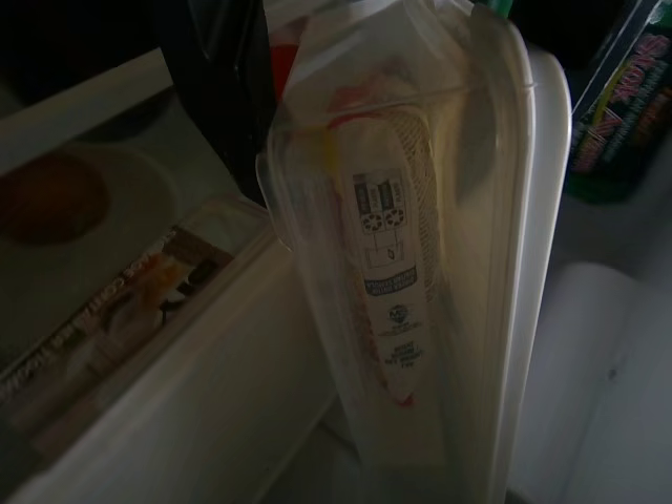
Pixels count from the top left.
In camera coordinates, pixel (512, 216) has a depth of 6cm.
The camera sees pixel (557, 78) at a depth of 5cm.
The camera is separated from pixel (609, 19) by 6cm.
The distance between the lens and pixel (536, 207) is 6cm.
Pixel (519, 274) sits 6cm from the camera.
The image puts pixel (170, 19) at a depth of 6cm.
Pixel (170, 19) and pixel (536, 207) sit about 6cm from each other.
